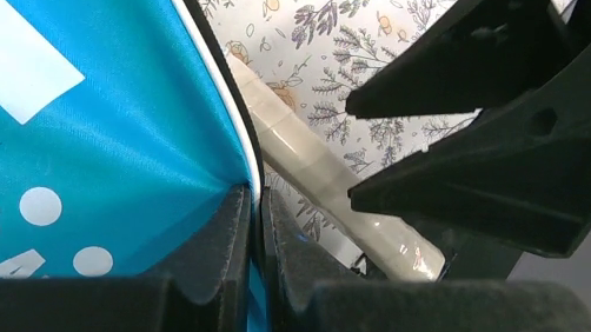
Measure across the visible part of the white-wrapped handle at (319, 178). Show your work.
Actual size ~ 2.3 cm
Endpoints: (305, 194), (339, 159)
Apparent size = sqrt((339 - 305)**2 + (194 - 159)**2) = 49 px
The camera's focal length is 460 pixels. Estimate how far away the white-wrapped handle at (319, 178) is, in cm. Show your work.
Distance = focal length * actual size / apparent size = 460 * 2.3 / 49 = 21.6 cm
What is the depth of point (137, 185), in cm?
13.9
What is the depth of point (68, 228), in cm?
13.8
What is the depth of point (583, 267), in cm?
47.5
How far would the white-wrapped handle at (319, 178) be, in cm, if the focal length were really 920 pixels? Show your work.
Distance = focal length * actual size / apparent size = 920 * 2.3 / 49 = 43.2 cm
